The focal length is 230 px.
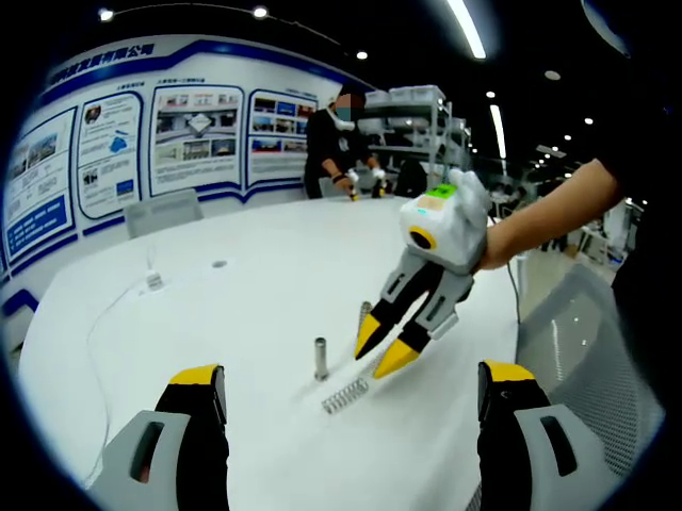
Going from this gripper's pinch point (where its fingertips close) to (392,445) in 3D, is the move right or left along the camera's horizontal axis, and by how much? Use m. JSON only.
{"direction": "right", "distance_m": 0.038}

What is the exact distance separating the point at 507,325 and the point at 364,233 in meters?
0.534

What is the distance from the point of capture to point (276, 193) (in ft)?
7.842

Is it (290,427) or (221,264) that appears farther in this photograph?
(221,264)

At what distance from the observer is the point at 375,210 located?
3.774 ft

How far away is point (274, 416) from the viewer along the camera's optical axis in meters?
0.179

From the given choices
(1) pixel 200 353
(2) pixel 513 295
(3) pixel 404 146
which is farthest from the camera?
(3) pixel 404 146

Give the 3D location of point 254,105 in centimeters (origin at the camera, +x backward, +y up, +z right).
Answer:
(-176.4, 158.6, -96.2)

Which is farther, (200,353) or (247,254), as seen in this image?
(247,254)

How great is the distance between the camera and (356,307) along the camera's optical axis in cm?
37.0

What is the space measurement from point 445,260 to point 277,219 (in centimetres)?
80.3

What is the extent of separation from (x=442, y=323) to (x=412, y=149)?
2.309 m

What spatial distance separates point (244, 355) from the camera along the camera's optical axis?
25.1 cm

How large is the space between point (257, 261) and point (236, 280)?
3.88 inches

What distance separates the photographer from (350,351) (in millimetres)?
277

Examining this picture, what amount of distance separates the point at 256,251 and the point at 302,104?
2.449 meters

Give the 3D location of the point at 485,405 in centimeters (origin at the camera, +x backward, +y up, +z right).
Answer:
(-6.8, -6.1, 5.8)

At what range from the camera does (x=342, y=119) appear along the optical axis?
1393 mm

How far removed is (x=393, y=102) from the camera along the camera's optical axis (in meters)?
2.045

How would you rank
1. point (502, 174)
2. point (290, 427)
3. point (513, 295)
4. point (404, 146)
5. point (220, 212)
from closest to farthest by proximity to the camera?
1. point (290, 427)
2. point (513, 295)
3. point (220, 212)
4. point (404, 146)
5. point (502, 174)

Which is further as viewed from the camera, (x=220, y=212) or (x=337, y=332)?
(x=220, y=212)

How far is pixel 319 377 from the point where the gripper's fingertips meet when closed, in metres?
0.141

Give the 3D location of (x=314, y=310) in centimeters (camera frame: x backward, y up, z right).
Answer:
(-35.5, -7.9, -5.4)

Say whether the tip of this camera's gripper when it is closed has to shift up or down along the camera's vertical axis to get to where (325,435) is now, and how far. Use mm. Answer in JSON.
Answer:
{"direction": "down", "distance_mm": 107}

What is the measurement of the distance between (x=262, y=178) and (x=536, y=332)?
249.6cm

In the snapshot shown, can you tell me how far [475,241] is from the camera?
172mm

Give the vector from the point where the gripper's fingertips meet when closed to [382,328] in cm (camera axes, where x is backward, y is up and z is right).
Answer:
(-10.4, -0.9, 3.0)
